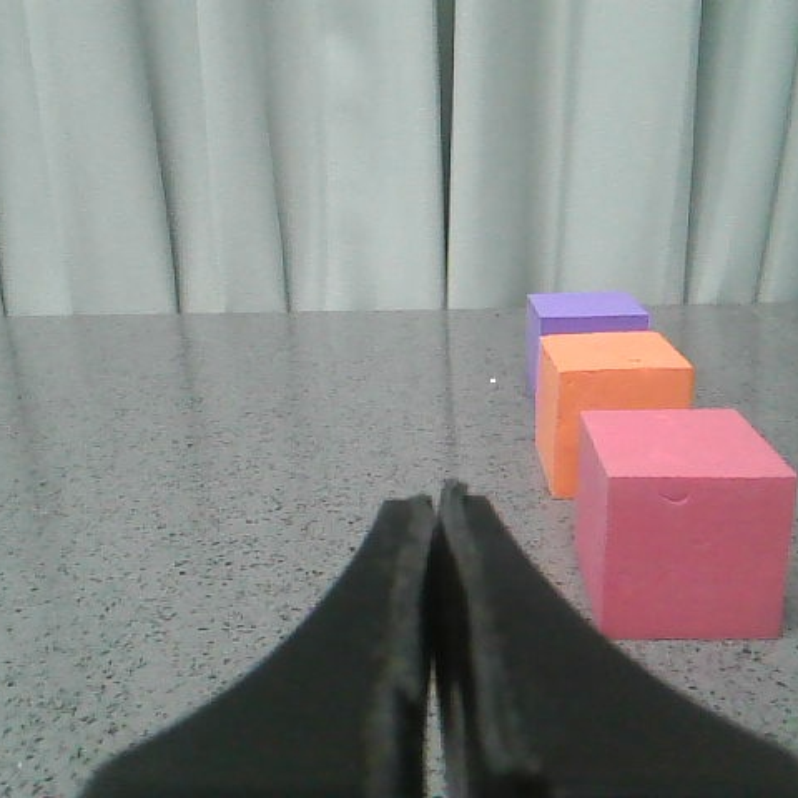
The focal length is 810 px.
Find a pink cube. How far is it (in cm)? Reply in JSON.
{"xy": [685, 494], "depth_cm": 25.9}
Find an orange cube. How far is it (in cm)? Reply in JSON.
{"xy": [589, 369], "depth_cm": 35.9}
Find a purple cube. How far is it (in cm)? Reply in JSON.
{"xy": [600, 311], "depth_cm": 46.4}
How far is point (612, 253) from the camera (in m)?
0.72
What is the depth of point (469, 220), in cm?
71.0
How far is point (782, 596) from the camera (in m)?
0.27
